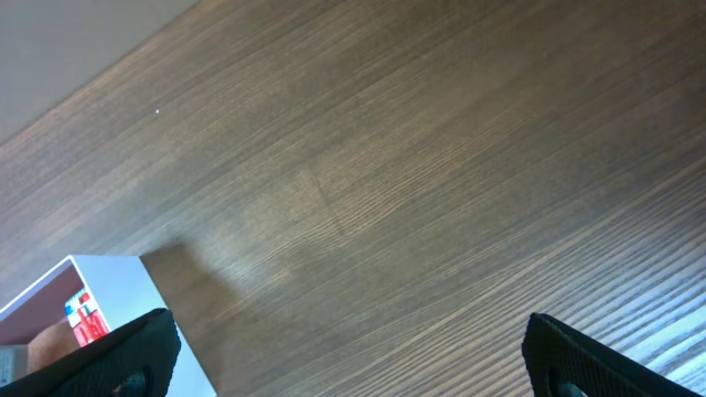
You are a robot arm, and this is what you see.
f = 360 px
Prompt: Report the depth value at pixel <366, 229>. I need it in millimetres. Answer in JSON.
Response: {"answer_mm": 392}

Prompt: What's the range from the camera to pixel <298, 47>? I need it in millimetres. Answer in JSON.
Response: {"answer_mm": 448}

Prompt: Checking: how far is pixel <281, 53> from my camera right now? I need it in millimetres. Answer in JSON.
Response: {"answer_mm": 451}

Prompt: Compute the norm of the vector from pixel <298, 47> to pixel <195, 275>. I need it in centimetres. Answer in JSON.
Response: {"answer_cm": 30.3}

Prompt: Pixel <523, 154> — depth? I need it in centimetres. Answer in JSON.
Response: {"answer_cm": 37.9}

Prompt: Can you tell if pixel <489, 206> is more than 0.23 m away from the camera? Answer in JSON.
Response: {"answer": true}

